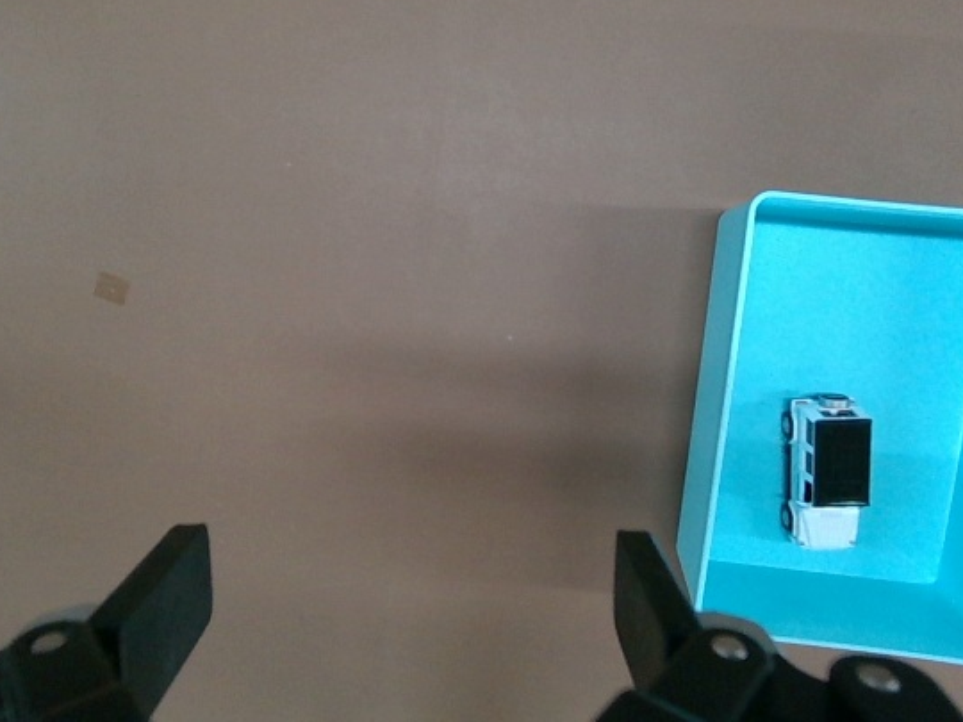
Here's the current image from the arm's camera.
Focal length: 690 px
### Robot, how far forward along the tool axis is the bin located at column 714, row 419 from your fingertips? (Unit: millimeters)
338 mm

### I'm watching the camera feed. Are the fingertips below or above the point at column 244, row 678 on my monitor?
above

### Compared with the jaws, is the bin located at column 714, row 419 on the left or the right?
right

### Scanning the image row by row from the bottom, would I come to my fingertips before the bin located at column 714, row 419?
yes

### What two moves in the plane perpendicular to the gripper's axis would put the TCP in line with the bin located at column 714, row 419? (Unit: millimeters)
right 199 mm; down 71 mm

